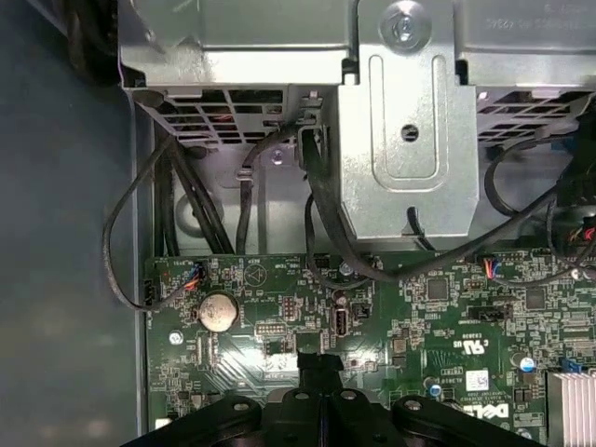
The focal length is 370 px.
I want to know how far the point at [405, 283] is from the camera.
8.2 inches

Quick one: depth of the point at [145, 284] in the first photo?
7.7 inches

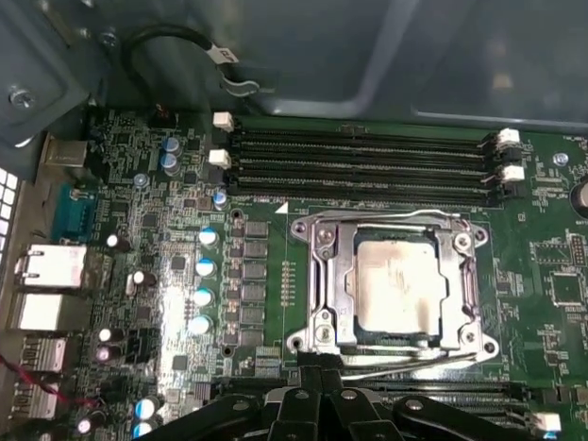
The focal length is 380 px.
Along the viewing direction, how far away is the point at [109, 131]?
7.9 inches

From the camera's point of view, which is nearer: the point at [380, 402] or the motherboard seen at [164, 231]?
The point at [380, 402]

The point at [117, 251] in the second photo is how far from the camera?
7.2 inches

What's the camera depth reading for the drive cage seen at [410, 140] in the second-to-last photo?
5.0 inches

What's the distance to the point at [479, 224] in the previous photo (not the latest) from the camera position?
8.8 inches

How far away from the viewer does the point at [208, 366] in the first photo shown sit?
8.0 inches

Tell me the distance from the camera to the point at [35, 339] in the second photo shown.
6.1 inches

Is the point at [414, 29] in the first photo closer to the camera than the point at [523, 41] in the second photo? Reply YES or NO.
YES

